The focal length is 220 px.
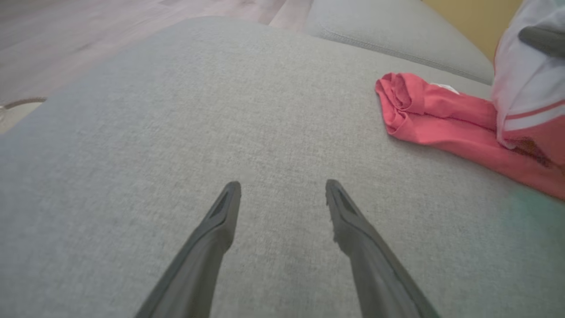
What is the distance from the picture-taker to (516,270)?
0.470 feet

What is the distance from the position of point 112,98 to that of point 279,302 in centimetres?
21.7

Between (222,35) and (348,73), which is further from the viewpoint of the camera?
(222,35)

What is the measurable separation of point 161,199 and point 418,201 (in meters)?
0.185

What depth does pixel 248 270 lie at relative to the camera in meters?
0.124

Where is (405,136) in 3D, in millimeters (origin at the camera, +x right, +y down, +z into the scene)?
(112, -29, 193)

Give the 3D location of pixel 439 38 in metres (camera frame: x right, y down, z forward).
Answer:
(0.423, -0.349, 0.557)

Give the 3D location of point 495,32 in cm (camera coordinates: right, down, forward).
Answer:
(69.5, -44.4, 65.4)

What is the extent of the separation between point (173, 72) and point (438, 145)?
0.274m

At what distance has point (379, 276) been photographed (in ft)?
0.200

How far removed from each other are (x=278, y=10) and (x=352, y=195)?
197.4 cm

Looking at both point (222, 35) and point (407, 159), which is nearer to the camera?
point (407, 159)

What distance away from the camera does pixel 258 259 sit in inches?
5.02

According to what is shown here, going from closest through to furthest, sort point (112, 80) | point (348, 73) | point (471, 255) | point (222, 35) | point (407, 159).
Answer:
point (471, 255)
point (407, 159)
point (112, 80)
point (348, 73)
point (222, 35)

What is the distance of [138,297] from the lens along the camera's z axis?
4.30 inches

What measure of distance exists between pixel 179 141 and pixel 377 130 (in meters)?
0.175

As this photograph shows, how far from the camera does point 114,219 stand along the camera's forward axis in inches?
5.06

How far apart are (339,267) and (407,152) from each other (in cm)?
12.4

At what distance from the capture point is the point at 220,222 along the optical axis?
0.261ft

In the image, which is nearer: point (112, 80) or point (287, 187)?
point (287, 187)

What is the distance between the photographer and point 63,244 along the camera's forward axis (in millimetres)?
118

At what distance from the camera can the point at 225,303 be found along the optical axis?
4.49 inches

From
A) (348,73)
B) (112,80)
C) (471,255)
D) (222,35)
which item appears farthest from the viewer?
(222,35)
